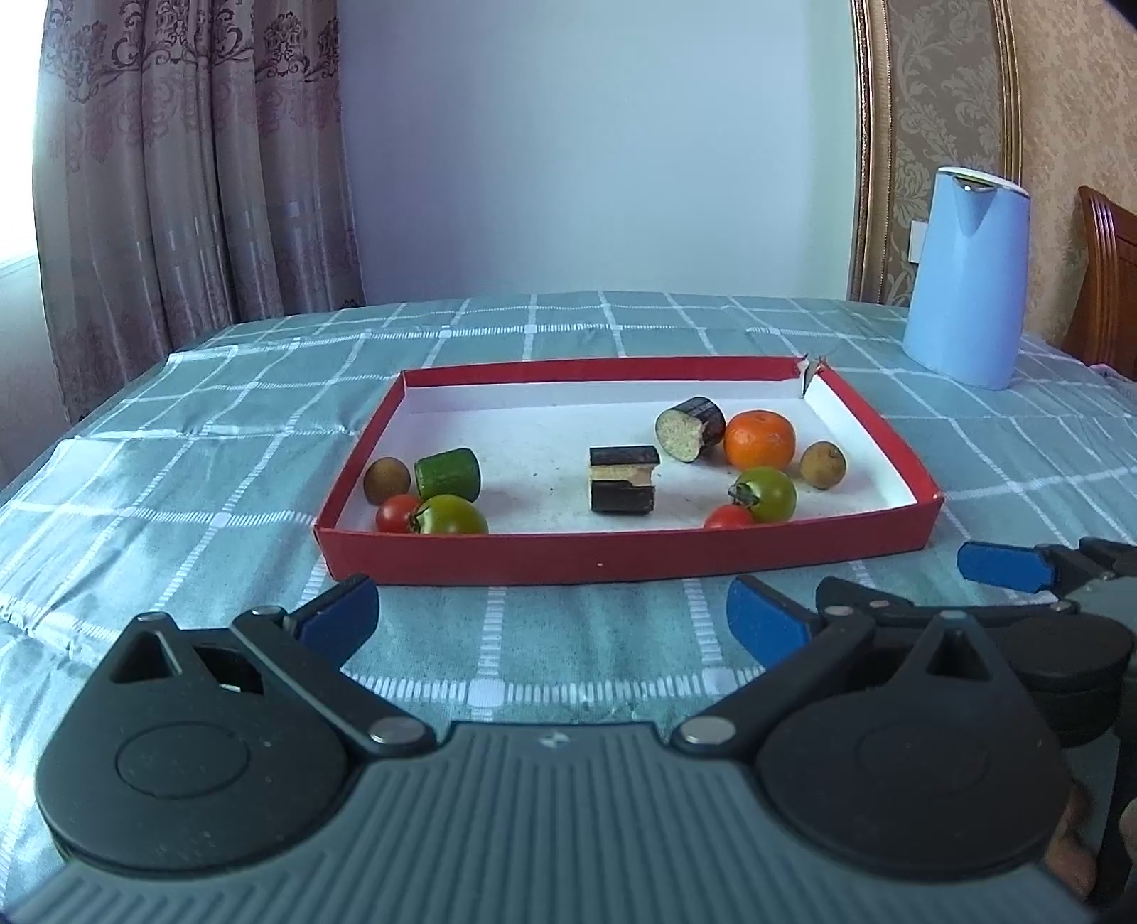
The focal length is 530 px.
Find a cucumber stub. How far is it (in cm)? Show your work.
Pixel: (448, 473)
Edge pixels: (414, 474), (480, 474)
Span in pixels = 480 − 414 = 66 px
Physical span ≈ 3.4 cm
Distance from the camera = focal length × physical span / span in pixels = 530 × 3.4 / 66 = 27.3 cm
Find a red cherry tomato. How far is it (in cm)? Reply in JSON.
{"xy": [728, 514], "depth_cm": 24.3}
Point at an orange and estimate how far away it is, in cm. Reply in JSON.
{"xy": [760, 438], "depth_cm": 29.3}
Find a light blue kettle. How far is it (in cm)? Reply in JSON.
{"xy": [968, 296], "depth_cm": 41.5}
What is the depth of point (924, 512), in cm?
22.2
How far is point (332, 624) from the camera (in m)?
0.104
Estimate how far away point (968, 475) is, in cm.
29.5
